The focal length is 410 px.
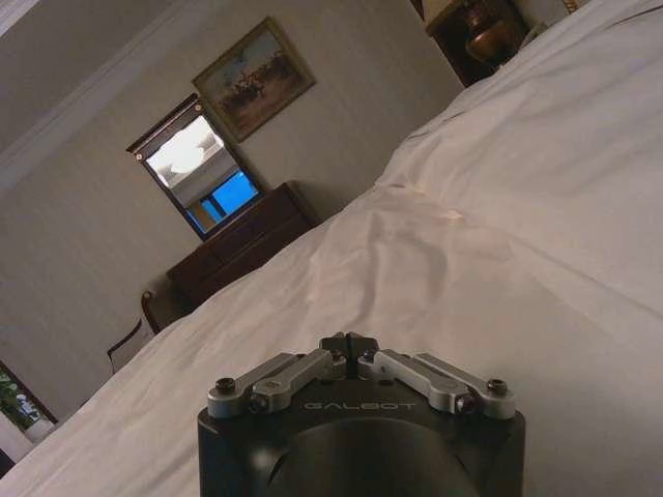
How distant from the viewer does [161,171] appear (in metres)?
3.366

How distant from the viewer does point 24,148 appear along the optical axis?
3.367 metres

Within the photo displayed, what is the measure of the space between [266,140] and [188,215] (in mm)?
918

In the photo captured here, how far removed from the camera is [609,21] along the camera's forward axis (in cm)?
35.1

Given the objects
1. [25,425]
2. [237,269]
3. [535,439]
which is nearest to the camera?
[535,439]

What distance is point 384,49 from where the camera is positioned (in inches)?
124.38

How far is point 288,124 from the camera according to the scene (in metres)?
3.296

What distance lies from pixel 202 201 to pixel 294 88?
1.197m

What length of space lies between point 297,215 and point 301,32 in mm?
1472

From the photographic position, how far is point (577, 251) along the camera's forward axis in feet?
0.623

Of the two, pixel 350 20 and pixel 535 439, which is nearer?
pixel 535 439

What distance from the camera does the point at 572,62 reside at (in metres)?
0.301

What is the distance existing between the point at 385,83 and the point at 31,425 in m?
5.369

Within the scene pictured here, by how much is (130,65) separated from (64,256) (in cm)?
173.7

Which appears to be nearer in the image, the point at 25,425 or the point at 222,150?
the point at 222,150

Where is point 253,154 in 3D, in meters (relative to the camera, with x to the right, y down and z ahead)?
(-0.607, -0.804, 3.351)

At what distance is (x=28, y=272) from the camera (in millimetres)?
3600

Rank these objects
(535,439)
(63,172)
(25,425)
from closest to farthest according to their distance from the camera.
(535,439) < (63,172) < (25,425)

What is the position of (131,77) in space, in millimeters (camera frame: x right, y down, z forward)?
(-1580, -1414, 3247)

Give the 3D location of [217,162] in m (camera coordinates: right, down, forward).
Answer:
(-0.906, -0.743, 3.345)

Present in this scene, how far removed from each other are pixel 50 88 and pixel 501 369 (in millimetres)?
3759

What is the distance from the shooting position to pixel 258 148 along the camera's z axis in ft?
10.958

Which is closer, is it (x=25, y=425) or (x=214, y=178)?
(x=214, y=178)
